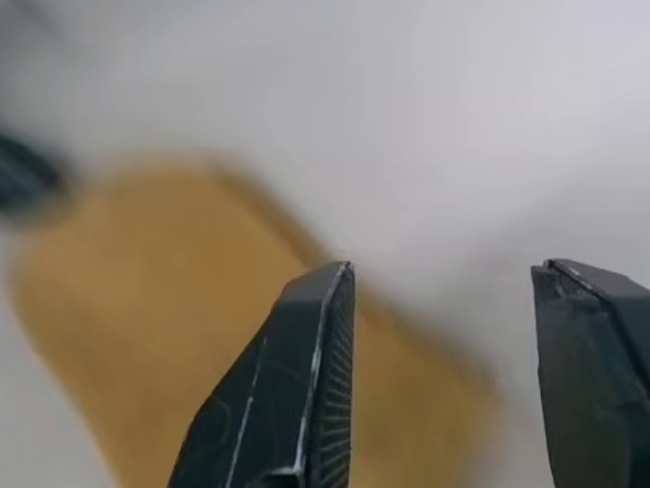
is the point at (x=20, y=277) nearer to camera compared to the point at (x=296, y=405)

no

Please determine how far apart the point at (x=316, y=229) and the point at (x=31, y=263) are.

approximately 0.093 m

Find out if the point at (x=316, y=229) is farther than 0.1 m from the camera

yes

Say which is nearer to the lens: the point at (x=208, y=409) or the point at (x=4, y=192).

the point at (x=208, y=409)

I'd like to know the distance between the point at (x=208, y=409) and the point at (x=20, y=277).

approximately 0.169 m

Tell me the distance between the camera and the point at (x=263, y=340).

approximately 0.073 m

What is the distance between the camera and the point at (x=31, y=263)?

approximately 0.214 m

